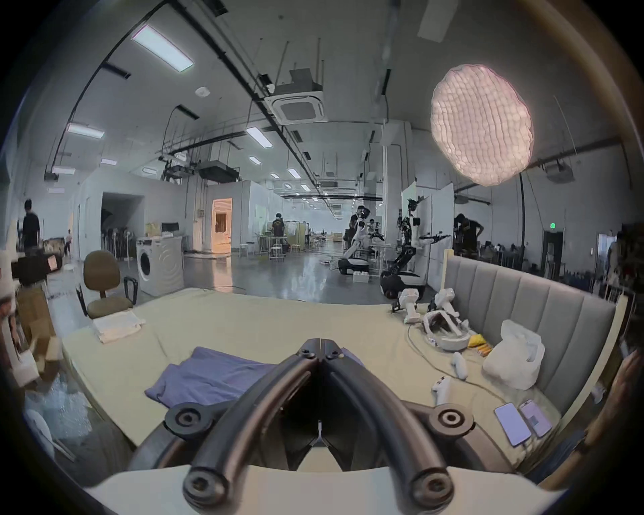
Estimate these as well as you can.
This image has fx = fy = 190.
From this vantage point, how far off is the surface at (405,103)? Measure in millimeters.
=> 4218mm
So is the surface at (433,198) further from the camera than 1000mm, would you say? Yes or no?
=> yes
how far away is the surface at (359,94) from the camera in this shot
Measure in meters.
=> 4.168m
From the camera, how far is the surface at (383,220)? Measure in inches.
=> 234.9in
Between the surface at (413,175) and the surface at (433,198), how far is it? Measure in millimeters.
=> 3225mm
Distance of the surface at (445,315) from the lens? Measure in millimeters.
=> 763mm
